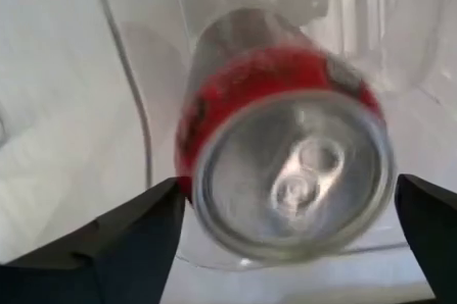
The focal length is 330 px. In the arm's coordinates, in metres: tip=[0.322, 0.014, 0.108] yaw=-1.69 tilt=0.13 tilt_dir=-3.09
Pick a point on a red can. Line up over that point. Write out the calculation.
Red can: pixel (283, 150)
Spot straight below the gripper: (295, 196)
Gap right in the picture ~ -0.005 m
Gap up in the picture ~ 0.019 m
Picture right, in the arm's axes = (cos(yaw), sin(yaw)) = (cos(-1.69), sin(-1.69)) = (-0.119, -0.993)
Picture up, in the arm's axes = (-sin(yaw), cos(yaw)) = (0.993, -0.119)
Move = gap right * picture right + gap up * picture up = -0.005 * (-0.119, -0.993) + 0.019 * (0.993, -0.119) = (0.019, 0.003) m
New position = tip + move = (0.322, 0.014) + (0.019, 0.003) = (0.341, 0.017) m
Distance to move = sqrt(0.019**2 + 0.003**2) = 0.019 m
Lined up already (within 0.02 m)? 0.019 < 0.02, so yes
